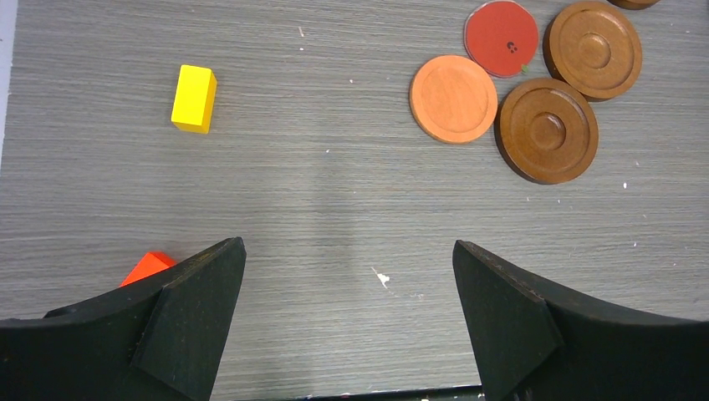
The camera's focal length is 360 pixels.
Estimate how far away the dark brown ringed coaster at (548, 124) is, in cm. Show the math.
True size: about 10.8 cm
Edges: (547, 78), (547, 183)
Apparent size = 183 - 78 = 105 px
Distance from the camera = focal length * true size / apparent size = 360 * 10.8 / 105 = 37.0 cm
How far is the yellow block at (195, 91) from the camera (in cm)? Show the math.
True size: about 5.4 cm
Edges: (189, 130), (200, 67)
Apparent size = sqrt((200 - 189)^2 + (130 - 67)^2) = 64 px
Distance from the camera = focal length * true size / apparent size = 360 * 5.4 / 64 = 30.4 cm
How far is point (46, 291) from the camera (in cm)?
28.9
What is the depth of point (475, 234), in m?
0.347
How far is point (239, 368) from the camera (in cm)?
30.4
